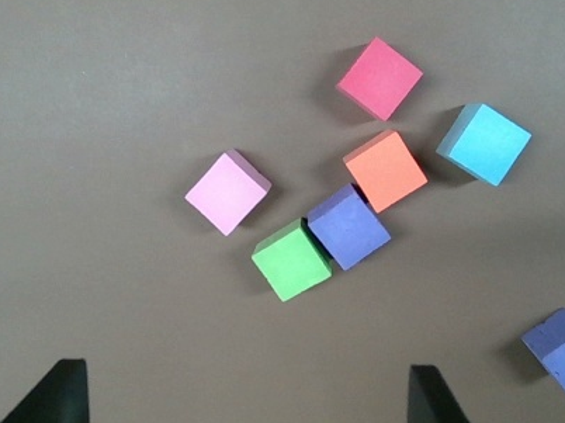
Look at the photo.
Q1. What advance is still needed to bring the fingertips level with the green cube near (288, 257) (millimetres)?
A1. Around 394 mm

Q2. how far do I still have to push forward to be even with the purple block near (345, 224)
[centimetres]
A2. Around 39.1 cm

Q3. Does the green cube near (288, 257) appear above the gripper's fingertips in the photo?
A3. Yes

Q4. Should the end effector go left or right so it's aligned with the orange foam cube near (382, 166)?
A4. Right

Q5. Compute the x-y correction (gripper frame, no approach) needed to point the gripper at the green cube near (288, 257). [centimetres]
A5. Right: 1.6 cm, then down: 4.5 cm

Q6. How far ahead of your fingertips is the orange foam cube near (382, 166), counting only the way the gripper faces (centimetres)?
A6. Around 38.4 cm

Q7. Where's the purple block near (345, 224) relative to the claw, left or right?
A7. Right

